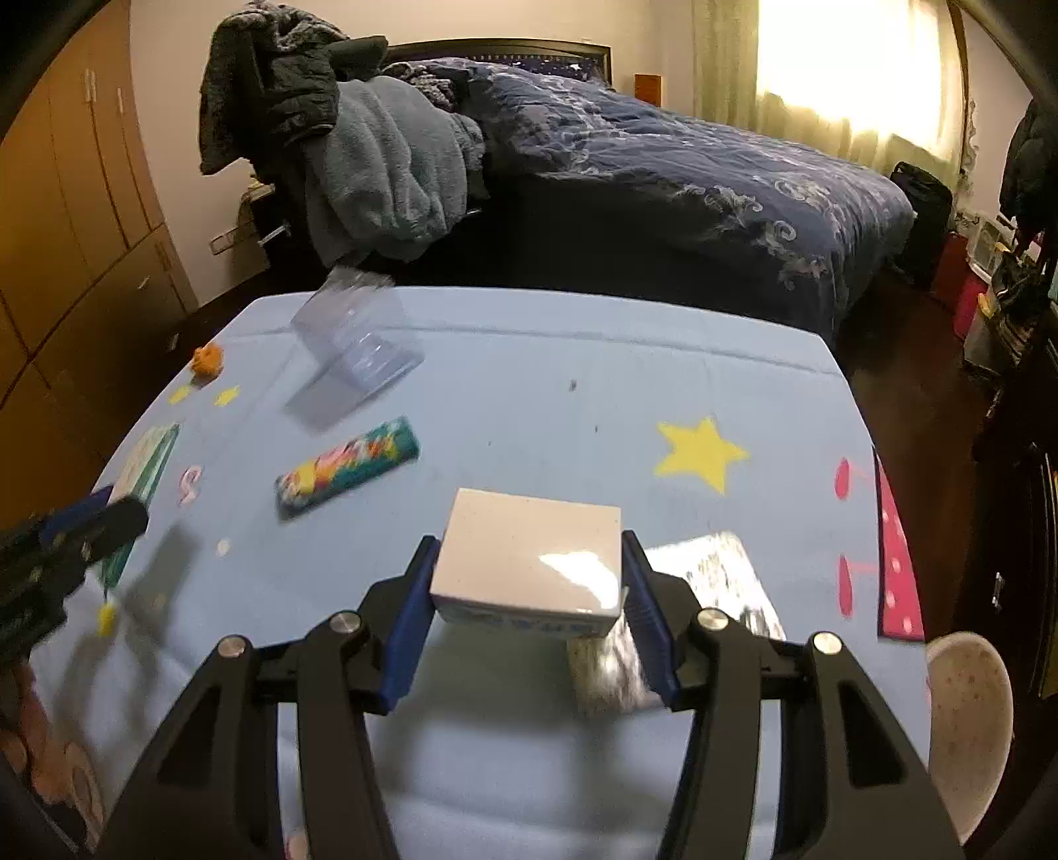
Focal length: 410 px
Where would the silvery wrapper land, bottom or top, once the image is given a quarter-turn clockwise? bottom
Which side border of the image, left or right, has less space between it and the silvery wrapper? right
